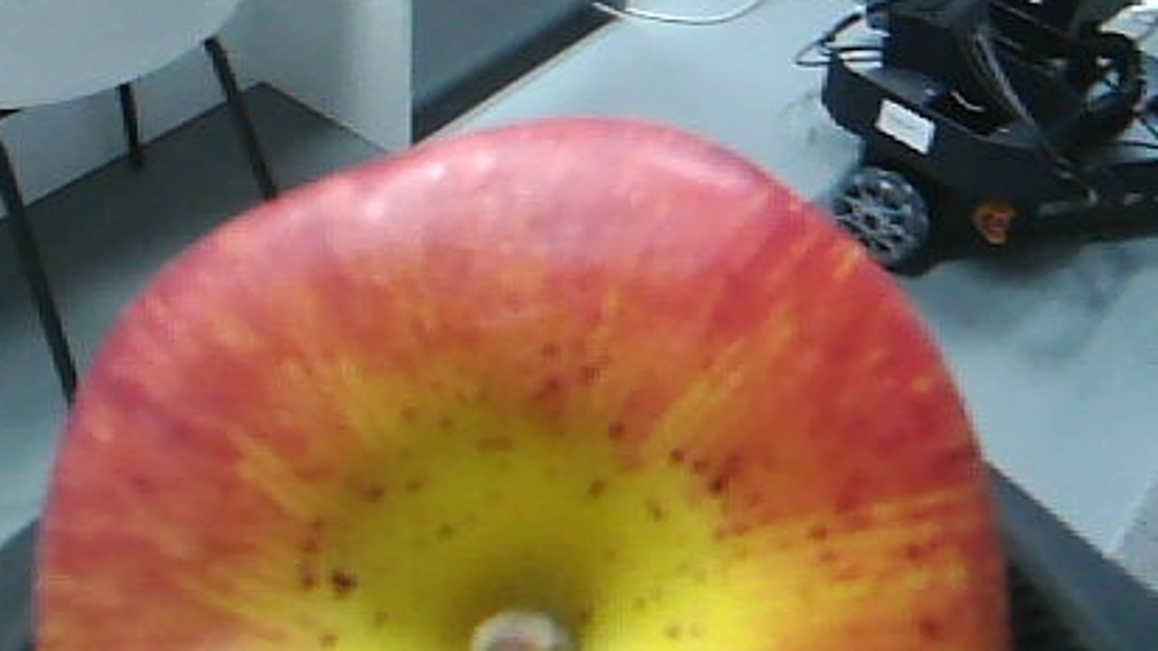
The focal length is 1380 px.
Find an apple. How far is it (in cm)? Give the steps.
Pixel: (522, 562)
Edge pixels: (43, 523), (993, 523)
Span in the image = 993 - 43 = 950 px
Physical span ≈ 6.0 cm
Depth = focal length * physical span / span in the image = 1380 * 6.0 / 950 = 8.7 cm
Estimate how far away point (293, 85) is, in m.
2.28
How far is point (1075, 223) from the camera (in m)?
2.07
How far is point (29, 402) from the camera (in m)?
1.73
